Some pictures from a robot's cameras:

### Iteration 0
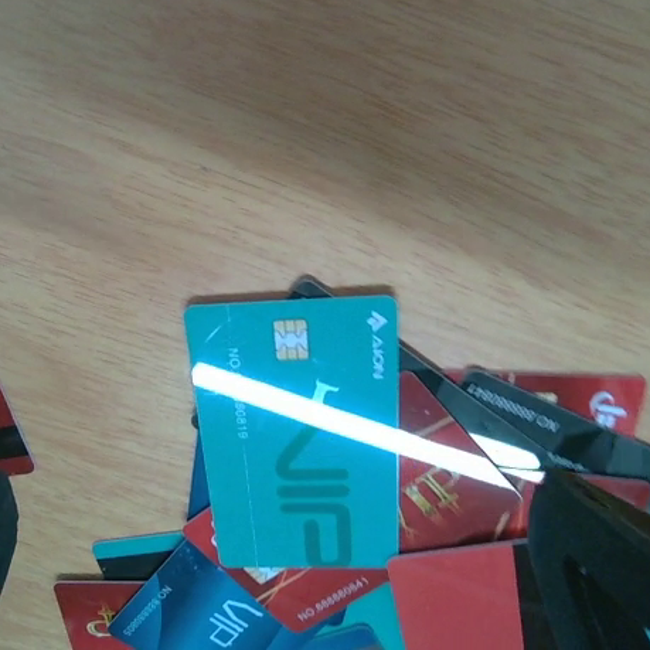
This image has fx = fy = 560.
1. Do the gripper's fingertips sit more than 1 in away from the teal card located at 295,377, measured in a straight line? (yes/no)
yes

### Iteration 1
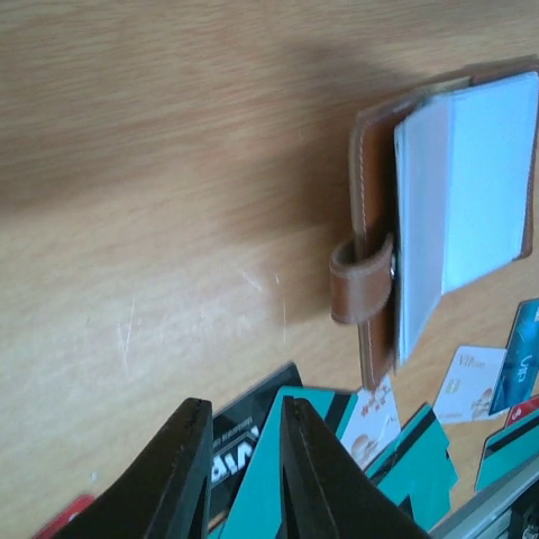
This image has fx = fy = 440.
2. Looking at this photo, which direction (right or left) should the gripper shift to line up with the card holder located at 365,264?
right

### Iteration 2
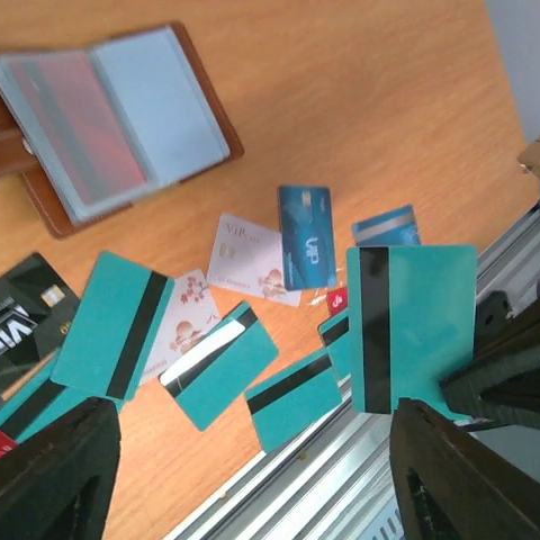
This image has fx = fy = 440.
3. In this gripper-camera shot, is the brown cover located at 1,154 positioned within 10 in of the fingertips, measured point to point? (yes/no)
yes
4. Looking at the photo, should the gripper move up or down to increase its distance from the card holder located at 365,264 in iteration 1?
down
